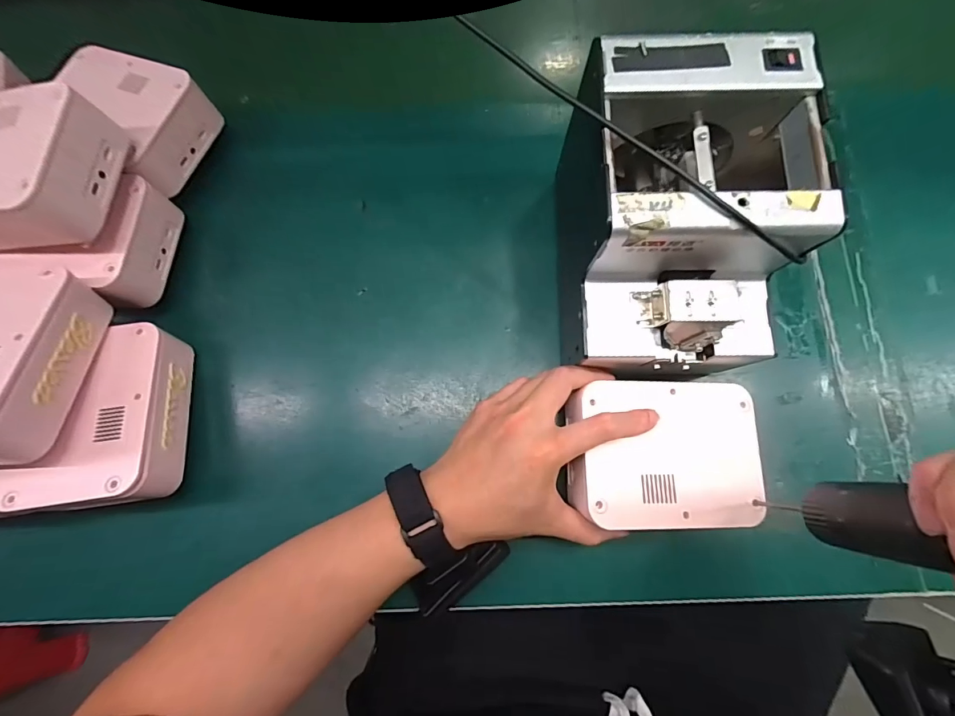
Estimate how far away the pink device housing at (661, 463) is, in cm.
29.7
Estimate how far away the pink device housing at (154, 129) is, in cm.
36.5
